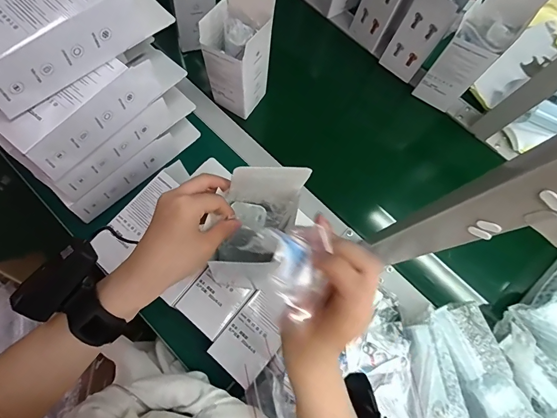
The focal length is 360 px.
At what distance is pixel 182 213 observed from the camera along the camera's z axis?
0.295m

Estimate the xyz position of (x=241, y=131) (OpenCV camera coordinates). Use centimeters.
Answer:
(-7.2, -14.7, 67.0)

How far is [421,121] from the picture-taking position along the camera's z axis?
0.785 metres

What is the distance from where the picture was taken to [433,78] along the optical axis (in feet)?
2.129

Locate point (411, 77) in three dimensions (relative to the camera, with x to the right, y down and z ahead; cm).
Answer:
(24.8, -24.8, 68.9)

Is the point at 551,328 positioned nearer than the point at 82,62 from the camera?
No

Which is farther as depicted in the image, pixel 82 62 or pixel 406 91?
pixel 406 91

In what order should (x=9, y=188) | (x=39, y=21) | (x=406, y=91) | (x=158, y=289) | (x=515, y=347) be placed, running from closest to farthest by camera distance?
1. (x=158, y=289)
2. (x=39, y=21)
3. (x=515, y=347)
4. (x=406, y=91)
5. (x=9, y=188)

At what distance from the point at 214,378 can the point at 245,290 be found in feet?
0.488

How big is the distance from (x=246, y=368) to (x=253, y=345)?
0.029 metres

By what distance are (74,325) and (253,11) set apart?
0.447 m

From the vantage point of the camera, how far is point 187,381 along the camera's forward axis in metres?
0.437

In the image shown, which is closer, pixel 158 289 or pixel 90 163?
pixel 158 289

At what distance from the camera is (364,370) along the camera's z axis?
50.6cm

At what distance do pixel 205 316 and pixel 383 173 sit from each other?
1.983ft

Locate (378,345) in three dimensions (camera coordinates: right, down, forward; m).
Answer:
(0.138, 0.189, 0.520)

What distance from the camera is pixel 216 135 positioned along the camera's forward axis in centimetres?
64.7

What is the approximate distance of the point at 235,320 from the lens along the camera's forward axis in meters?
0.499

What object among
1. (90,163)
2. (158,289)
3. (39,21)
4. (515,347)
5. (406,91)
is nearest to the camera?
(158,289)

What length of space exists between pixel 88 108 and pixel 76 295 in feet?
0.783

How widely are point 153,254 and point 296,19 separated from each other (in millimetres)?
730

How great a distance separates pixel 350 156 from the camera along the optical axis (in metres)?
0.932

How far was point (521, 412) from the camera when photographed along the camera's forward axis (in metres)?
0.510
